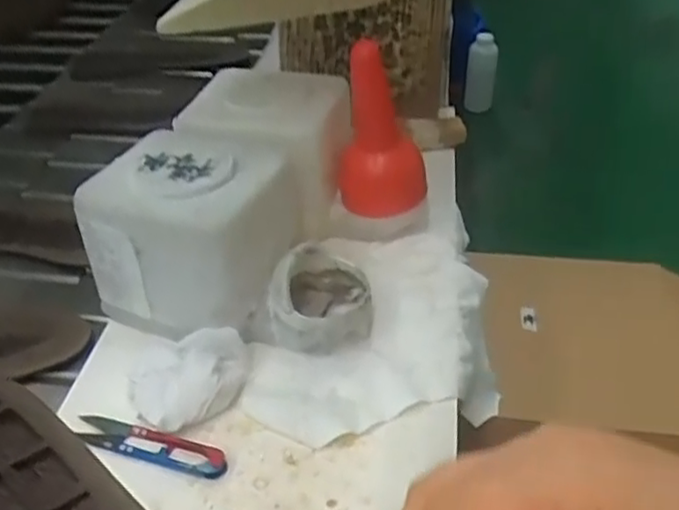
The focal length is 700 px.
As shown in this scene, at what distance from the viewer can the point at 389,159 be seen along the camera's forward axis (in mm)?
531

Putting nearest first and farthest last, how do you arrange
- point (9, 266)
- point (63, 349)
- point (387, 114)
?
point (387, 114)
point (63, 349)
point (9, 266)

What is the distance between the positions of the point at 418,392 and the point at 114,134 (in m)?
0.527

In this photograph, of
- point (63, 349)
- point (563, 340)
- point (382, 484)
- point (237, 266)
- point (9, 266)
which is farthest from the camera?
point (563, 340)

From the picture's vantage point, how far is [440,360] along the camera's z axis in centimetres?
47.8

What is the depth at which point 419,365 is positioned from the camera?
0.474m

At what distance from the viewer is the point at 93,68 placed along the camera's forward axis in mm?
928

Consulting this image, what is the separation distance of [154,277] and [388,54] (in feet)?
1.068

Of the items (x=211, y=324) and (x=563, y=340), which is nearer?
(x=211, y=324)

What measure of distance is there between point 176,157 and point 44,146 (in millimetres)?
421

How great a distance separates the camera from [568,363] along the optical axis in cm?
92.1

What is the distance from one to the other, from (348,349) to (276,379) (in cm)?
5.6

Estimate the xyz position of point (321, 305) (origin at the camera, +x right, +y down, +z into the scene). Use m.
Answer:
(-0.013, 0.038, 0.517)

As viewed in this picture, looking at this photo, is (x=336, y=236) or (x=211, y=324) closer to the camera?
(x=211, y=324)

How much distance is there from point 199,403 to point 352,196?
216 mm

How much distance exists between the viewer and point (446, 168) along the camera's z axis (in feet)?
2.084

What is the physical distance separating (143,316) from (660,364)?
0.708 metres

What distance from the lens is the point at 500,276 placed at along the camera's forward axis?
831mm

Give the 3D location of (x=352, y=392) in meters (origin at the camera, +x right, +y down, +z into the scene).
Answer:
(0.008, 0.089, 0.451)

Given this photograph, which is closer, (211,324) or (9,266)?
(211,324)

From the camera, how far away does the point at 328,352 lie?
18.70 inches

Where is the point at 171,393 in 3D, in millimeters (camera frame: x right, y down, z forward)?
(-105, 87, 435)

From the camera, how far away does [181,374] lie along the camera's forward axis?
0.438m
